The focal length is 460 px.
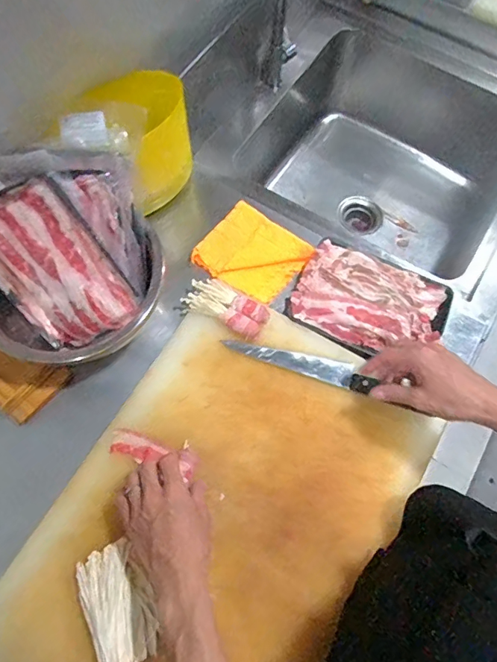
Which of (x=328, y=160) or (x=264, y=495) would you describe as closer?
(x=264, y=495)

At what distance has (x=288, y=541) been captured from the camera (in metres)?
0.58

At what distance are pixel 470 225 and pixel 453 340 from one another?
61.4 centimetres

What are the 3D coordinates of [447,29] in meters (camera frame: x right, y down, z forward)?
(0.430, -0.652, 1.002)

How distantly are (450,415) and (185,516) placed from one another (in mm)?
303

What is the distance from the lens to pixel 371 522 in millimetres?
590

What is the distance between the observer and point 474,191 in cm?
118.9

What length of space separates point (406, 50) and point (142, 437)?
995mm

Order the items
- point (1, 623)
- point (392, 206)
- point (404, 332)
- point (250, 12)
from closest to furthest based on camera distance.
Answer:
point (1, 623) → point (404, 332) → point (250, 12) → point (392, 206)

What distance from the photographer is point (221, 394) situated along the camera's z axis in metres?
0.65

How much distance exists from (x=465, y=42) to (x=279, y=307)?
2.534ft

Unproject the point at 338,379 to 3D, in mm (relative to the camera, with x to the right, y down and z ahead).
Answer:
(125, 68, 643)

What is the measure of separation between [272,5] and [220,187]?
360mm

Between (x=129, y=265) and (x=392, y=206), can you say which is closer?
(x=129, y=265)

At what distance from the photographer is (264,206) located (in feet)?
2.67

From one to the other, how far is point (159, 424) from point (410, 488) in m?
0.34

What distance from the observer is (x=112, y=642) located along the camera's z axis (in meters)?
0.50

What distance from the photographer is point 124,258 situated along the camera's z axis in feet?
2.05

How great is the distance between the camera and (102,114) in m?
0.57

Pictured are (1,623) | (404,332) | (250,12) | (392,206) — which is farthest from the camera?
(392,206)

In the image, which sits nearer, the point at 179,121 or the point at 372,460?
the point at 372,460

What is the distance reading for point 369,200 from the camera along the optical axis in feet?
3.83

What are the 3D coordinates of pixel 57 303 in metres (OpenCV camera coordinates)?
(-0.255, -0.037, 0.622)
